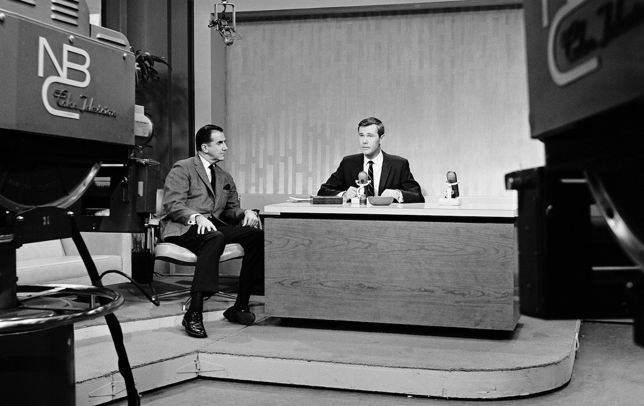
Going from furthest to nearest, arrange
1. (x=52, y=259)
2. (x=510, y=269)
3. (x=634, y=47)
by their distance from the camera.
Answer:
(x=52, y=259)
(x=510, y=269)
(x=634, y=47)

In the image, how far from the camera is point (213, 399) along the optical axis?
100 inches

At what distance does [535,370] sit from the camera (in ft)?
8.33

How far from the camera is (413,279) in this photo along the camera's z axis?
10.1ft

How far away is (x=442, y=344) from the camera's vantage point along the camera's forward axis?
9.65 ft

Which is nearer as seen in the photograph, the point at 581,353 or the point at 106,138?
the point at 106,138

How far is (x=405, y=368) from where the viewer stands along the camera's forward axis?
2.55 metres

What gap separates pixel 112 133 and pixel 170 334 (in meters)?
1.99

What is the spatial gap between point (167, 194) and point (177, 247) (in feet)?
1.08

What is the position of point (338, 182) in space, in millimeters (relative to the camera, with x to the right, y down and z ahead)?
(124, -148, 4402)

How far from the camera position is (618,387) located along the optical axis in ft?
8.79

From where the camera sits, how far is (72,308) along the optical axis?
1471 millimetres

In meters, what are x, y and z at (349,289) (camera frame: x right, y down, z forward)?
(0.15, 0.46, 3.20)

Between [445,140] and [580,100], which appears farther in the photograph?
[445,140]

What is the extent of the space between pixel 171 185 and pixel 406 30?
8.60 feet

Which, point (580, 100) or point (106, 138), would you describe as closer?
point (580, 100)

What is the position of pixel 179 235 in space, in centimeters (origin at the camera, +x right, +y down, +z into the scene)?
(-85, 20, 358)

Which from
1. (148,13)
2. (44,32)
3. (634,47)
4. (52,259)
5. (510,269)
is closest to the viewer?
(634,47)

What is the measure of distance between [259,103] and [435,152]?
5.45 feet

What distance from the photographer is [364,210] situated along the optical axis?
319 centimetres

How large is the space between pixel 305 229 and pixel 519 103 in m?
2.59

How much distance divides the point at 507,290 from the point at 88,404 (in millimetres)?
1971

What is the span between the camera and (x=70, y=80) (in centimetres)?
125
